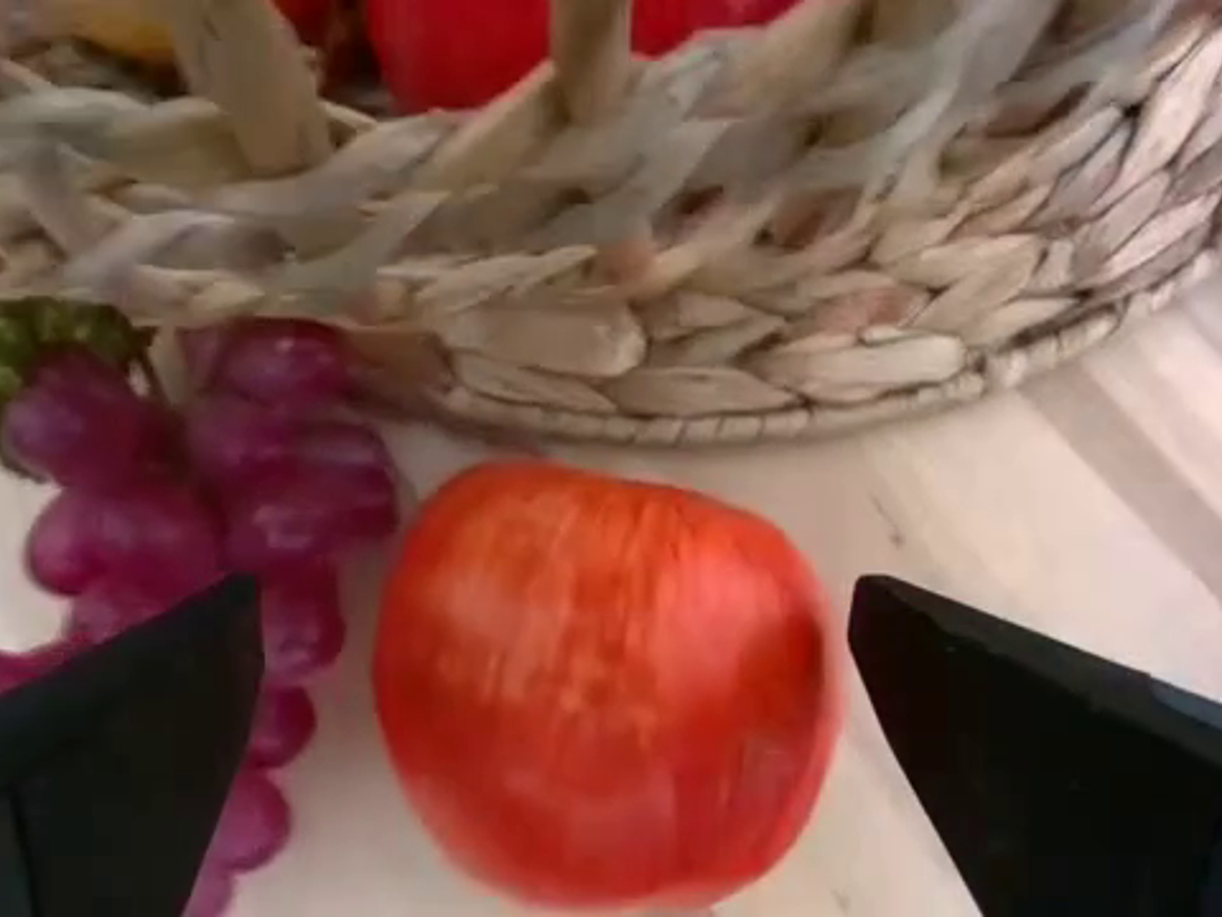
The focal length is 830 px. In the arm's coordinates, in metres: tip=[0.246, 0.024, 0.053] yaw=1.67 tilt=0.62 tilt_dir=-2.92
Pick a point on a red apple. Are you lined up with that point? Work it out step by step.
Red apple: at (599, 673)
Spot straight below the gripper: (572, 603)
Error right in the image ≈ 0.003 m
Error up in the image ≈ -0.009 m
Image right, in the arm's axes = (cos(yaw), sin(yaw)) = (cos(1.67), sin(1.67)) = (-0.099, 0.995)
Image up, in the arm's axes = (-sin(yaw), cos(yaw)) = (-0.995, -0.099)
Move = error right × image right + error up × image up = 0.003 × (-0.099, 0.995) + (-0.009) × (-0.995, -0.099) = (0.009, 0.004) m
Target = tip + move = (0.246, 0.024) + (0.009, 0.004) = (0.255, 0.028) m
Distance to move = √(0.009² + 0.004²) = 0.010 m
Lined up (within 0.02 m)? 0.010 < 0.02, so yes
